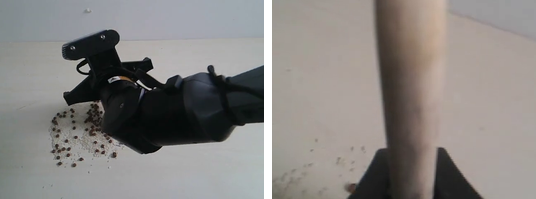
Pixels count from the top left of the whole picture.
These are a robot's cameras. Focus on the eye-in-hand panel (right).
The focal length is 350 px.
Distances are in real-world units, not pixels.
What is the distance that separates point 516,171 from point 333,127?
0.610 ft

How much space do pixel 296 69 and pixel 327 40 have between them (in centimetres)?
6.5

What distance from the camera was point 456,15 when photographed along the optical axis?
20.78 inches

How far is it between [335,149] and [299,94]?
7.8 centimetres

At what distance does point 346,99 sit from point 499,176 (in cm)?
17.3

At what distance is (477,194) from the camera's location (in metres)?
0.089

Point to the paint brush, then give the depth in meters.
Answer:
(408, 46), 0.059 meters

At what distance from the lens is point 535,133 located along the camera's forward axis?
0.397m

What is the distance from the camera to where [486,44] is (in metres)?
0.496

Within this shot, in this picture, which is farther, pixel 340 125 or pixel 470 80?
pixel 470 80

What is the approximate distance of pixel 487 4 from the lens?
1.613 ft

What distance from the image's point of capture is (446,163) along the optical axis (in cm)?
10.5

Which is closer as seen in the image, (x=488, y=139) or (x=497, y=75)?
(x=488, y=139)

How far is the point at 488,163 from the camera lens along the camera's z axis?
0.357 metres

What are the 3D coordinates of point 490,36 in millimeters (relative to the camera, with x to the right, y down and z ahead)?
(125, -91, 510)

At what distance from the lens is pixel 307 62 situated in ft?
1.337

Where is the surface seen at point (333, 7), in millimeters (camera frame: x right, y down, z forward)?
(-100, -128, 492)

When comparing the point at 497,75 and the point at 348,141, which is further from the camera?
the point at 497,75
